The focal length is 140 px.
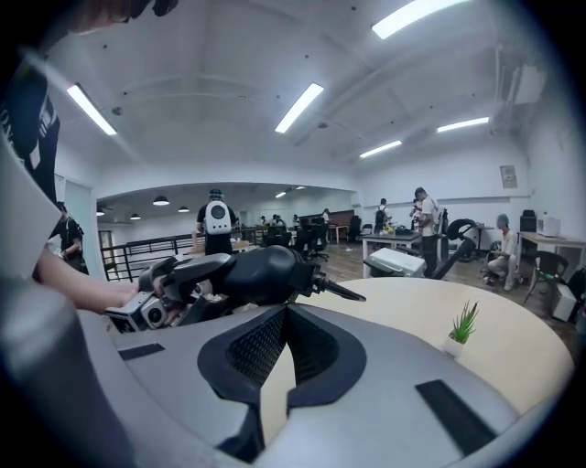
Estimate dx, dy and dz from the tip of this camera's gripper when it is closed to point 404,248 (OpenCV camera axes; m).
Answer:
(1.122, 0.083, 1.016)

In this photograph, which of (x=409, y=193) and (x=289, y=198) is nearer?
(x=409, y=193)

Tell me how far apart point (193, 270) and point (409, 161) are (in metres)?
5.245

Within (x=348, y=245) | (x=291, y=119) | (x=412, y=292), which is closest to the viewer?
(x=412, y=292)

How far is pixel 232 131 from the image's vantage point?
9.100ft

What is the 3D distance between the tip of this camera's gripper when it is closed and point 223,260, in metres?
0.080

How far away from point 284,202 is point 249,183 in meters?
2.449

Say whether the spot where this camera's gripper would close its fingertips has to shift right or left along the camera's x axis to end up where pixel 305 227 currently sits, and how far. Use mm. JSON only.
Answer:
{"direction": "right", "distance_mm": 320}

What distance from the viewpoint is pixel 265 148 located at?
3258 millimetres

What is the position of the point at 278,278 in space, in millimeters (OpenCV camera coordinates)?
(-10, 38, 115)

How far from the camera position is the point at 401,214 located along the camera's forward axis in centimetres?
367.5

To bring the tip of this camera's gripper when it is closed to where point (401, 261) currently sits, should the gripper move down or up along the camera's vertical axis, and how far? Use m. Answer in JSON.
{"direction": "down", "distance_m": 0.169}

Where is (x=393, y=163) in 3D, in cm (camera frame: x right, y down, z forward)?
(333.1, -231.4, 356.0)

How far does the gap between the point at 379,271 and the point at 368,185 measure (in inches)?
189.00

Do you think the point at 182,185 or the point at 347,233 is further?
the point at 347,233

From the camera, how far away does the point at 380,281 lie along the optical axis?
1.998 feet

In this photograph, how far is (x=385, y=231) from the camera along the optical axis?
6.661ft

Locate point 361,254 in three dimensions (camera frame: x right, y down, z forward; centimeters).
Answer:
(199.5, 57.3, 361.2)

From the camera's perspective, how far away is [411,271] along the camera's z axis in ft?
2.572

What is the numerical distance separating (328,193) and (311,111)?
11.710 ft

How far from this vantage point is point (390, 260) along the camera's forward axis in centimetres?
99.1

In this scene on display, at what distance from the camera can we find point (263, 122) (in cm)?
268.8

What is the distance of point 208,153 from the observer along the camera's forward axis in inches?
103.66

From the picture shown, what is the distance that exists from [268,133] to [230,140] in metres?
1.034

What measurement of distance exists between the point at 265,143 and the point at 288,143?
0.701m

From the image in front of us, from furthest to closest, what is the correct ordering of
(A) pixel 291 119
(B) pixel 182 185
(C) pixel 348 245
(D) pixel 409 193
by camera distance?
(C) pixel 348 245 → (D) pixel 409 193 → (B) pixel 182 185 → (A) pixel 291 119
